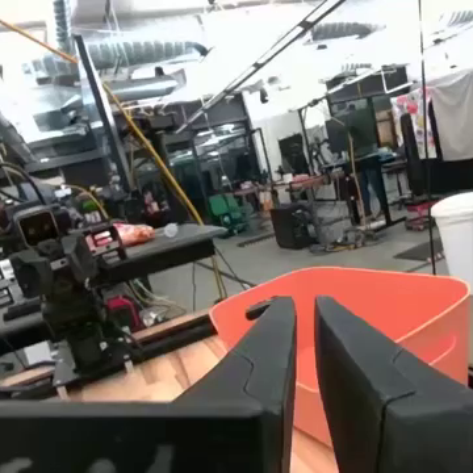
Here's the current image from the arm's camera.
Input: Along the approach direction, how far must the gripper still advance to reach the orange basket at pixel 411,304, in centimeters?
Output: 31.7 cm
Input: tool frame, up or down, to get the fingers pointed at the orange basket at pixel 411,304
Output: Down
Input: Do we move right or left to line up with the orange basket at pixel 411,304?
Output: Right
